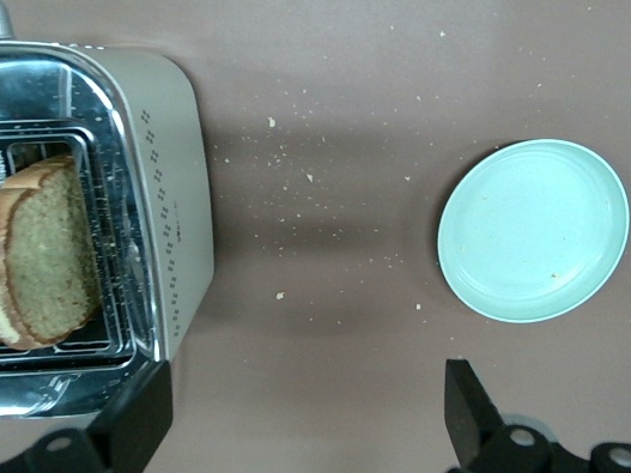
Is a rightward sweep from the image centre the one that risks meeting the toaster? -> No
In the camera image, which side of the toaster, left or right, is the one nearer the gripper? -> Right
